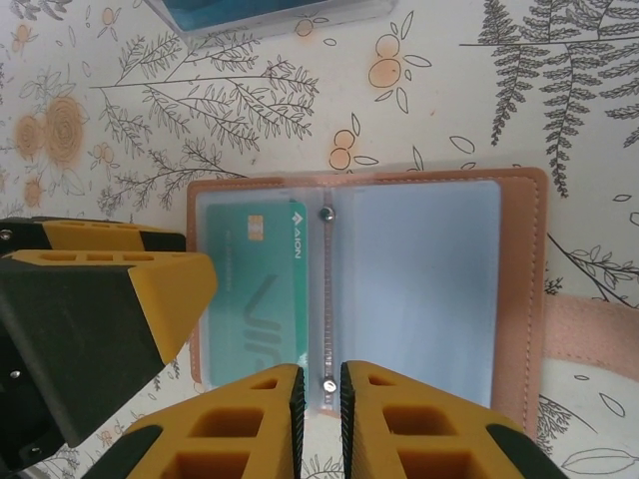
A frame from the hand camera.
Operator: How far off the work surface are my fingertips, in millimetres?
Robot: I'd estimate 70mm.
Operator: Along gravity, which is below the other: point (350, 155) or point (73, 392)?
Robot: It's point (350, 155).
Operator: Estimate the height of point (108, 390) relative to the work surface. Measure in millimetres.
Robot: It's 77mm up.
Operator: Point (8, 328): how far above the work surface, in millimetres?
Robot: It's 98mm up.
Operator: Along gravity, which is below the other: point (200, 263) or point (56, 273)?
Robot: It's point (200, 263).
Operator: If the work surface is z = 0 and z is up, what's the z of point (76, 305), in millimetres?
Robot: It's 85mm up.
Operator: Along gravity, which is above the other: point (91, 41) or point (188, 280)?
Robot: It's point (188, 280).
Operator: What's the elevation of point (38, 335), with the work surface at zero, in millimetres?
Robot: Its height is 93mm.
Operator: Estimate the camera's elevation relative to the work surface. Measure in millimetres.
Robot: The camera is at 150mm.
